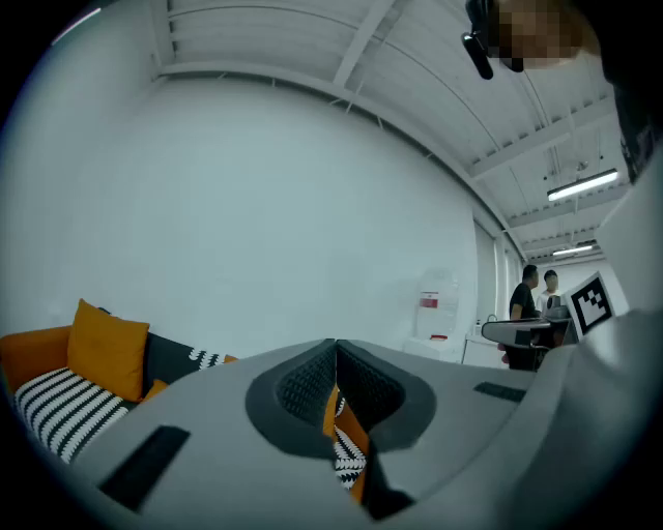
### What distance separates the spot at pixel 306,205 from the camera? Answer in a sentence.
The camera's distance to the spot at pixel 306,205 comes out to 84.7 cm.

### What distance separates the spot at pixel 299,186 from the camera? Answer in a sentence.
The camera's distance to the spot at pixel 299,186 comes out to 84.8 cm.

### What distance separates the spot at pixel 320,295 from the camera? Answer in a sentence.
The camera's distance to the spot at pixel 320,295 comes out to 81.3 cm.

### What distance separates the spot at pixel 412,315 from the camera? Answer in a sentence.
The camera's distance to the spot at pixel 412,315 comes out to 101.4 cm.

